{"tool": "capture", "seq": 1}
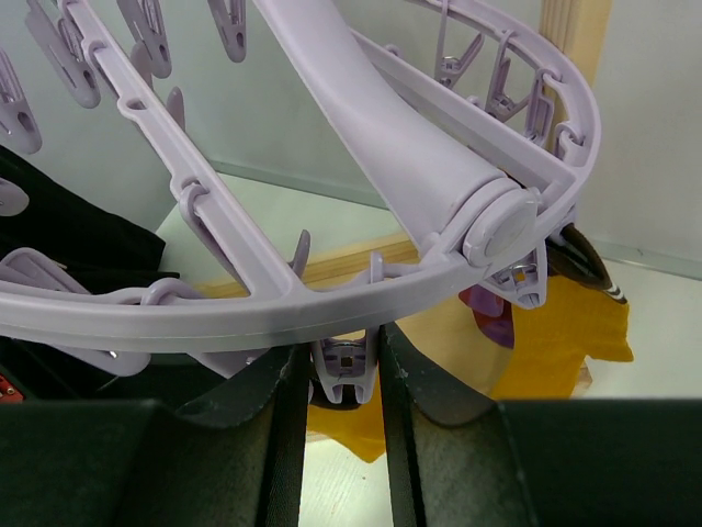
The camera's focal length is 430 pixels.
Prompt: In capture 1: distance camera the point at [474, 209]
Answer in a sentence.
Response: It's roughly 11.4 cm from the lens.

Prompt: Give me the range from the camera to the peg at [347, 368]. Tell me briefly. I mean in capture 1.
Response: 12.9 cm, roughly.

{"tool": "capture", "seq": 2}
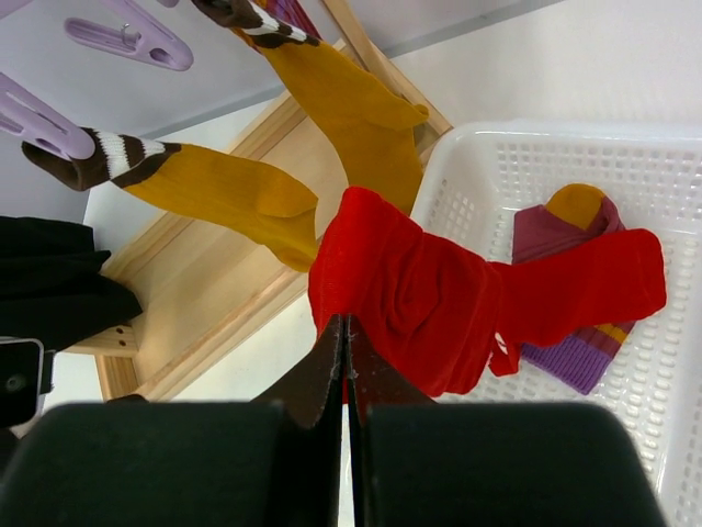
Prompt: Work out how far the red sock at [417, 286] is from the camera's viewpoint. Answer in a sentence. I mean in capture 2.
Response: I'd estimate 16.5 cm.

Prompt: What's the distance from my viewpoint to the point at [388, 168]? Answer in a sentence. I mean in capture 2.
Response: I'd estimate 41.2 cm.

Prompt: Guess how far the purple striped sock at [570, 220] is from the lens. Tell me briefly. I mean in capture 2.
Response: Roughly 38.8 cm.

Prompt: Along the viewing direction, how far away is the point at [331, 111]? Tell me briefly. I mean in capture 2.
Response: 34.8 cm.

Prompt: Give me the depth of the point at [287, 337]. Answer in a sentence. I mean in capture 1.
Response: It's about 10.4 cm away.

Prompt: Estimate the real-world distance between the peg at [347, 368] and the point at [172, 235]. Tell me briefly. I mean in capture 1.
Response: Roughly 71.6 cm in a straight line.

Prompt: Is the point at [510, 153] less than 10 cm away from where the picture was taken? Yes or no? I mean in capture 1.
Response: No

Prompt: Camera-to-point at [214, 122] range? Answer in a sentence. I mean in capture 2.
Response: It's 71.9 cm away.

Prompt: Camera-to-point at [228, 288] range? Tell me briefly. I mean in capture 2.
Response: Approximately 59.1 cm.

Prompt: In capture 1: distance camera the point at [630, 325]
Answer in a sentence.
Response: It's roughly 49.0 cm from the lens.

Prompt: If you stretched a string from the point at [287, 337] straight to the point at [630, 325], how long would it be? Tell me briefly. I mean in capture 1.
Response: About 51.6 cm apart.

